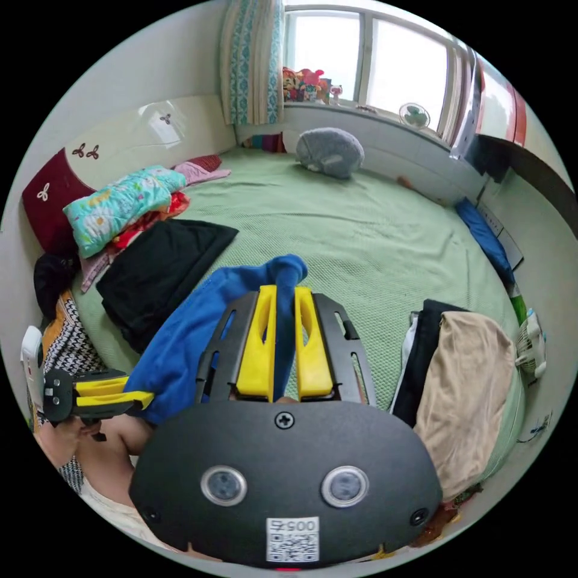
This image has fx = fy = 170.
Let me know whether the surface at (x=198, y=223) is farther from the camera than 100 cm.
No.

